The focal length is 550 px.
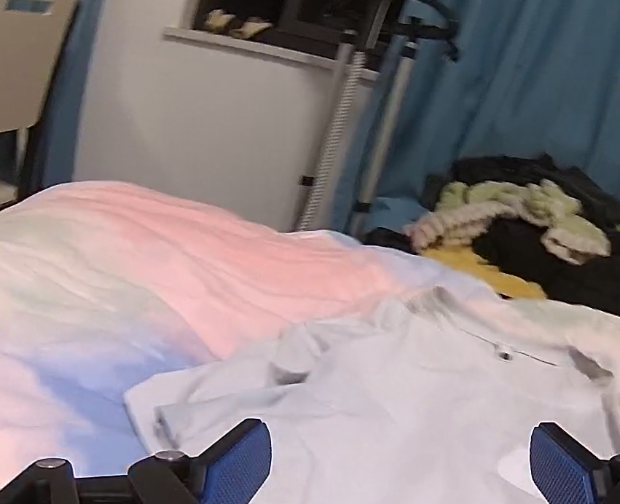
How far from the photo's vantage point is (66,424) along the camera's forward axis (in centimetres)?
28.7

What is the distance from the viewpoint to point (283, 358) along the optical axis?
0.414 metres

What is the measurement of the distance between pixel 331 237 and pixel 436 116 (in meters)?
1.024

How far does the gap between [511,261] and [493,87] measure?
577 millimetres

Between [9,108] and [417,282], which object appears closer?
[417,282]

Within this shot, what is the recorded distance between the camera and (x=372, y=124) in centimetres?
130.8

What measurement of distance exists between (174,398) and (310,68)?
146.2 cm

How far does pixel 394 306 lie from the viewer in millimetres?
542

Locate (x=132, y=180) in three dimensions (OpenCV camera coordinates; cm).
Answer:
(-61.3, -25.0, 179.6)

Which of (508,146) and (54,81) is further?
(508,146)

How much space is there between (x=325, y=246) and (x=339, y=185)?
0.856 m

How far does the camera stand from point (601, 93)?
1.483 m

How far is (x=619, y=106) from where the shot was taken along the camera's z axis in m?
1.474

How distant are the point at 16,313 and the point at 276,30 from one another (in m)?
1.536

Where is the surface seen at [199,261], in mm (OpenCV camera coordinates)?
(-106, 8, 517)

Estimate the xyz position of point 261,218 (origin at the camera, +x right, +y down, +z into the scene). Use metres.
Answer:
(-0.158, -0.111, 1.778)

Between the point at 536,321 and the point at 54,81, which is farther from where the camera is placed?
the point at 54,81

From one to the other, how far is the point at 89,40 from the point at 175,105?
15.79 inches

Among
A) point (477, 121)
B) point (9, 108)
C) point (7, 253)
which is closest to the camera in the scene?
point (7, 253)

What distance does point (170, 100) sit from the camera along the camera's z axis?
67.65 inches

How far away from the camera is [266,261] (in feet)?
1.845

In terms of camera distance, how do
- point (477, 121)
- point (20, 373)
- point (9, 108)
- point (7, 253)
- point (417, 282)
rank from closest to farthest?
point (20, 373) < point (7, 253) < point (417, 282) < point (9, 108) < point (477, 121)

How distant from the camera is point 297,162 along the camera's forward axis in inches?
67.26
